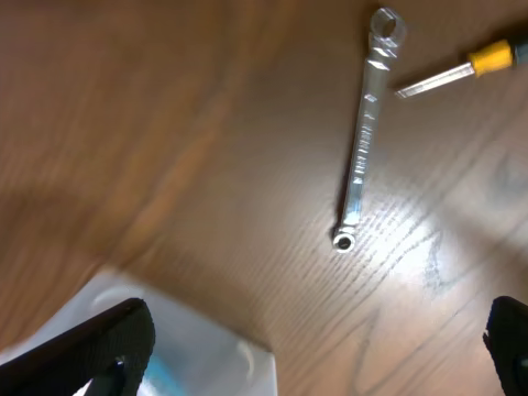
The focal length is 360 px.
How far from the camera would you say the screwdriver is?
22.5 centimeters
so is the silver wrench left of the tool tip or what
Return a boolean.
false
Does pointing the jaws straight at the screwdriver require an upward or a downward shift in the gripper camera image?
up
